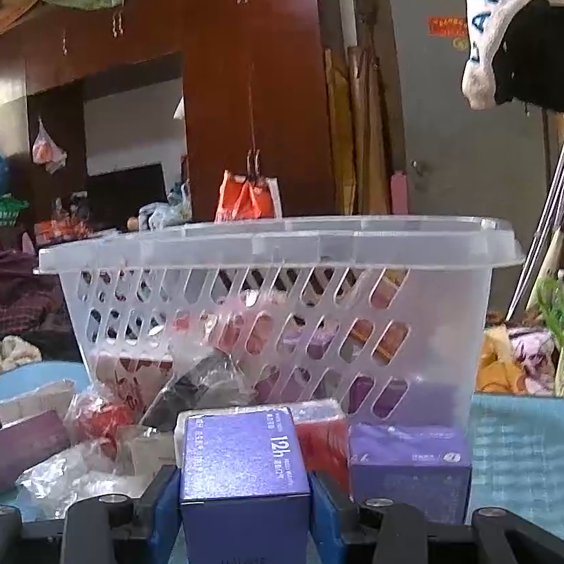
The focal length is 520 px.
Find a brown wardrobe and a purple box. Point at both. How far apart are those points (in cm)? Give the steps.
Brown wardrobe: pixel (249, 14), depth ≈ 216.2 cm
Purple box: pixel (245, 482), depth ≈ 12.7 cm
Difference in the image plane ≈ 173.5 cm
Depth difference = 216.2 − 12.7 = 203.5 cm
Straight-line distance = √(difference in the image plane² + depth difference²) = √(173.5² + 203.5²) = 267.4 cm
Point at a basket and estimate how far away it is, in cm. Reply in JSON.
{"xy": [363, 314], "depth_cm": 21.8}
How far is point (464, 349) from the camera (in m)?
0.22
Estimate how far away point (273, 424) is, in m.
0.15
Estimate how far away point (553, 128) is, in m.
2.07
